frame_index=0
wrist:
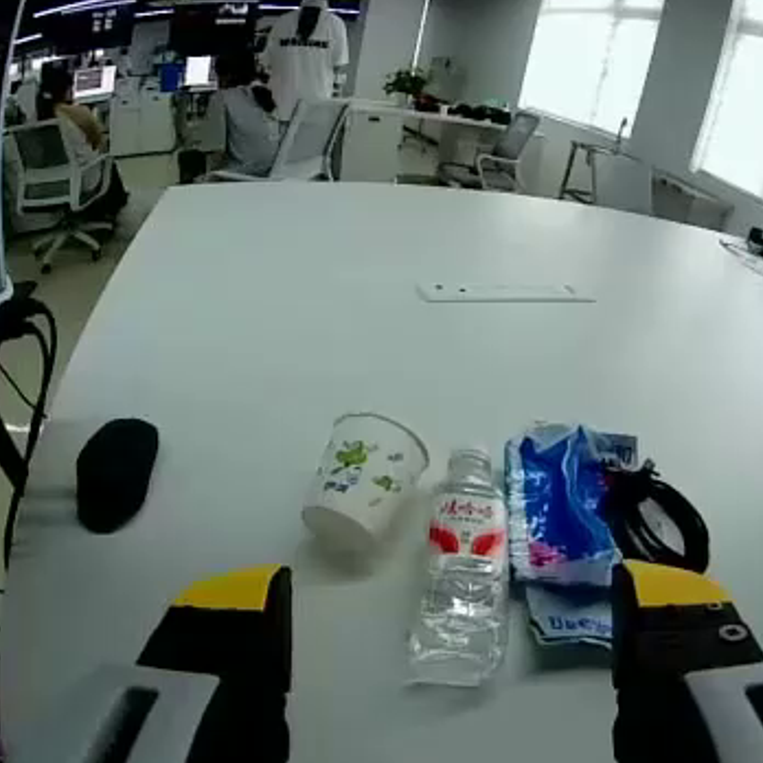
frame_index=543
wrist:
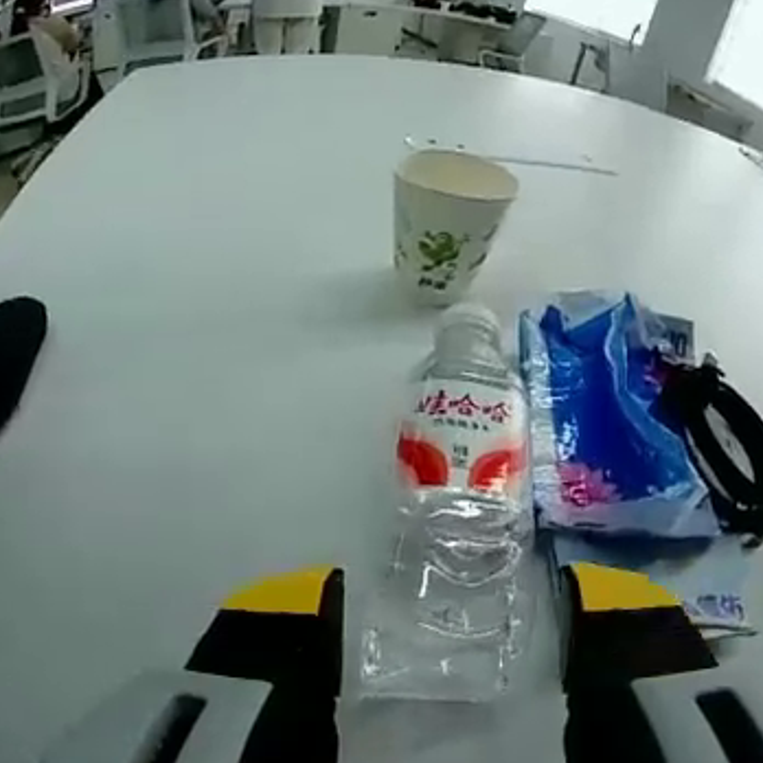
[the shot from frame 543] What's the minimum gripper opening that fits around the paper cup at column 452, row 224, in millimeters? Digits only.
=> 60
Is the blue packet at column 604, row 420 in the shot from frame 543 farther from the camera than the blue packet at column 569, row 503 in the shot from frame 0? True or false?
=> false
